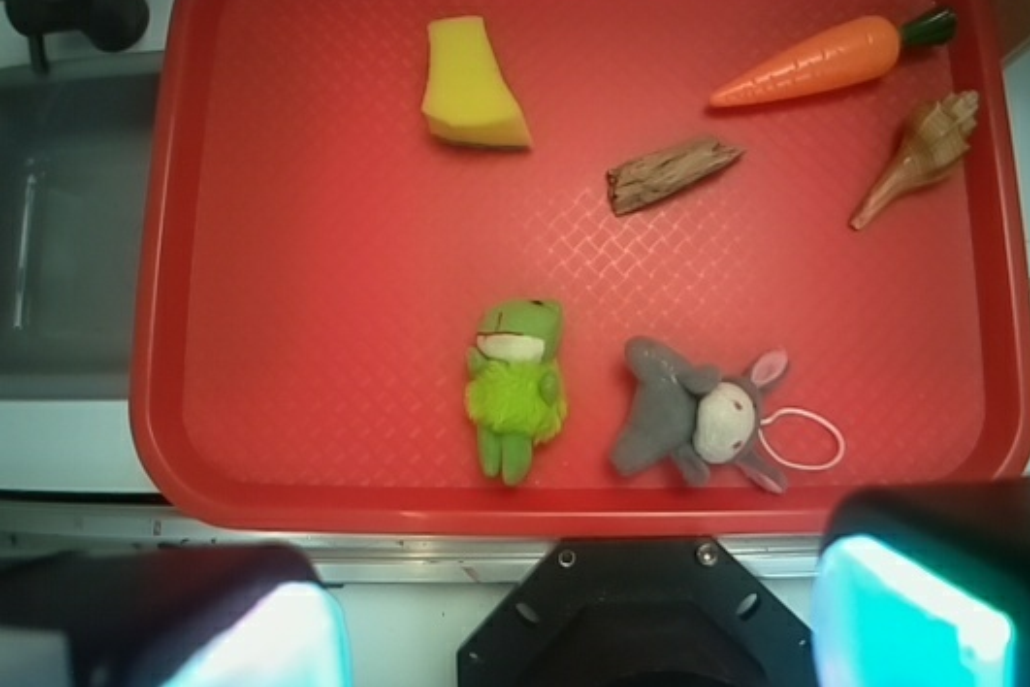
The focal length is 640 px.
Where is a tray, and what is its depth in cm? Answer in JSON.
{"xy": [210, 435], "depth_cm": 28.7}
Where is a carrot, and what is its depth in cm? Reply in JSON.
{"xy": [813, 61], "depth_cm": 29.4}
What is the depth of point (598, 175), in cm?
30.2
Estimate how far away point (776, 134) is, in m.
0.306
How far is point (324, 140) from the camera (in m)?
0.303
